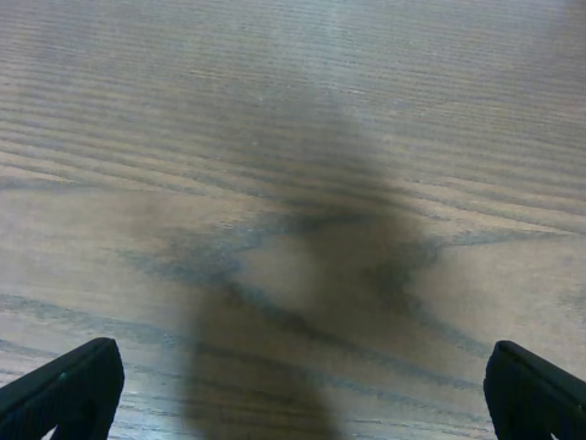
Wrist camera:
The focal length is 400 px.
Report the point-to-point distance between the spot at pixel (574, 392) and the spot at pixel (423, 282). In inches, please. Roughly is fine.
5 inches.
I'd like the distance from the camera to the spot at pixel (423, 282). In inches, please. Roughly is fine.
8 inches.
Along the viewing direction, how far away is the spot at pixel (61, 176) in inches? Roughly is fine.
8 inches.
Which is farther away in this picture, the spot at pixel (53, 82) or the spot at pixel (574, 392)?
The spot at pixel (53, 82).
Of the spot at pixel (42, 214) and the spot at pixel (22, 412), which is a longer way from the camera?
The spot at pixel (42, 214).
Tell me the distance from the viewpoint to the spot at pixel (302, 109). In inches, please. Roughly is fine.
9 inches.
